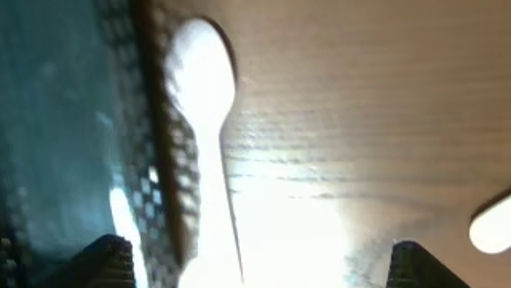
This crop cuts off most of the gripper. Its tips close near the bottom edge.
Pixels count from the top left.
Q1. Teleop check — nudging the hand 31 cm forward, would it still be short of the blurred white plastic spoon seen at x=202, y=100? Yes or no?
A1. no

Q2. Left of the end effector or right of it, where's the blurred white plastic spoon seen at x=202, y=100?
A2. left

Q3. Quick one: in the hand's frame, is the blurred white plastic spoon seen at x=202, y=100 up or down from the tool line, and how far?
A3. 4.4 cm down

